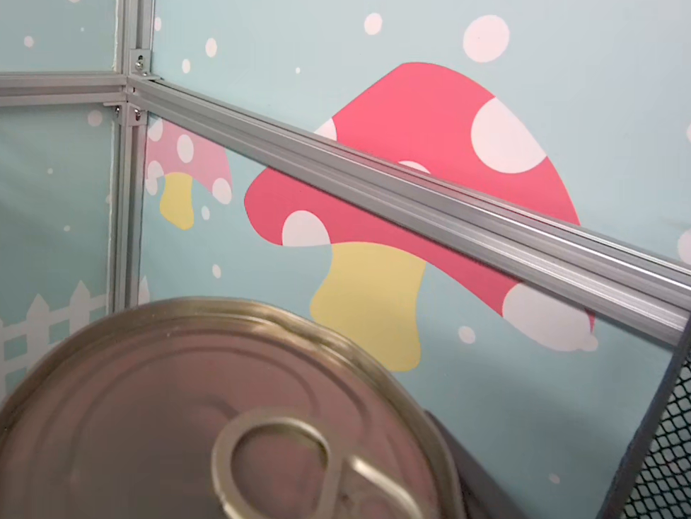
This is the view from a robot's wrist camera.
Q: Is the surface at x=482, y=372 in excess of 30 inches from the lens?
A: no
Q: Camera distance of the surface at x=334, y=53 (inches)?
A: 15.2 inches
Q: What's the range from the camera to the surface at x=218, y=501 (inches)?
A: 2.9 inches
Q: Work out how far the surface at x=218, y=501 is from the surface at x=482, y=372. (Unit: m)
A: 0.332 metres
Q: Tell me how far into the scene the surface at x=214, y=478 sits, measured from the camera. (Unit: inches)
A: 3.0 inches
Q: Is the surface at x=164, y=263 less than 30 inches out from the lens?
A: yes
